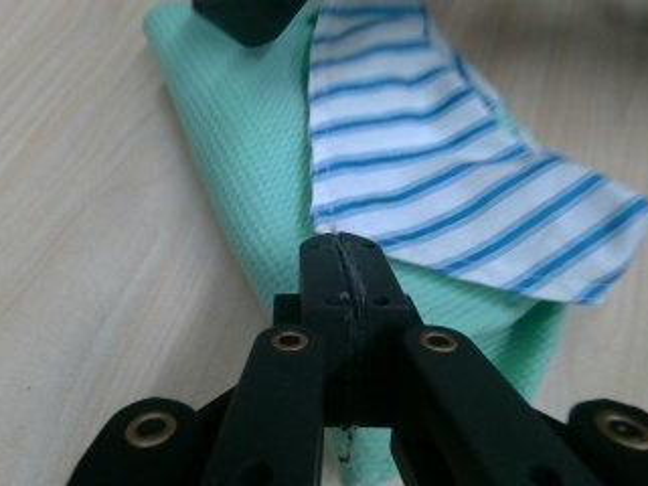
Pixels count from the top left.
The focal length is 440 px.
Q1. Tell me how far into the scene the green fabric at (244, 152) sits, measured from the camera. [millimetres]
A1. It's roughly 122 mm from the lens.

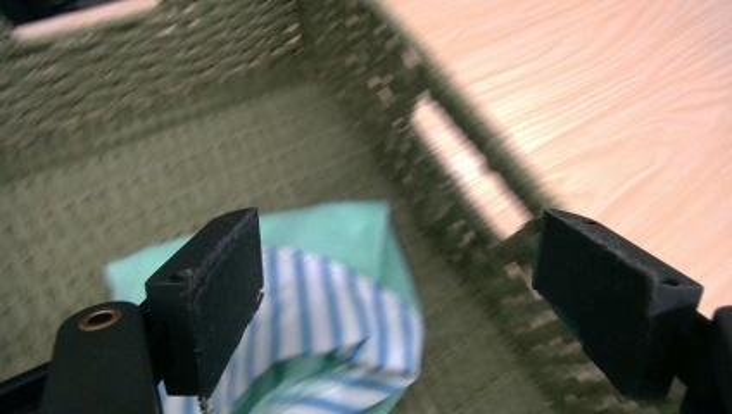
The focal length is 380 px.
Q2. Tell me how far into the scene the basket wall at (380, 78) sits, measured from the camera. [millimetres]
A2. It's roughly 209 mm from the lens.

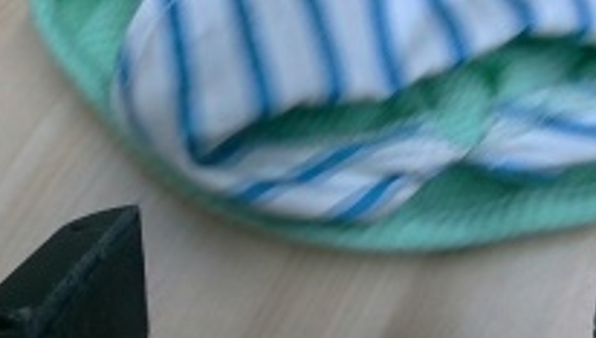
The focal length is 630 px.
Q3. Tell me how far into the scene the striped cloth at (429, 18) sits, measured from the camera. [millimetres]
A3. It's roughly 133 mm from the lens.

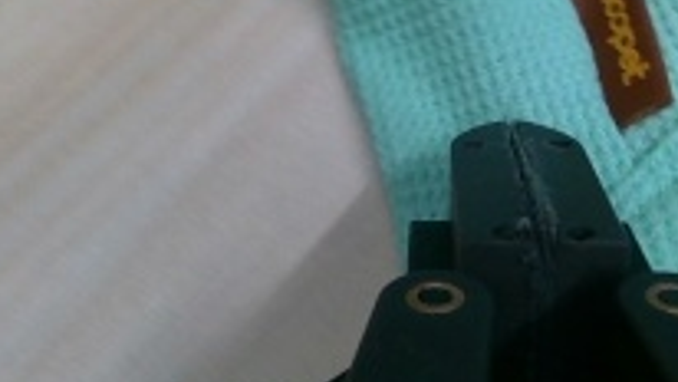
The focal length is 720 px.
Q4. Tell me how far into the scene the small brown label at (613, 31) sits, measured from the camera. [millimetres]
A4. It's roughly 98 mm from the lens.

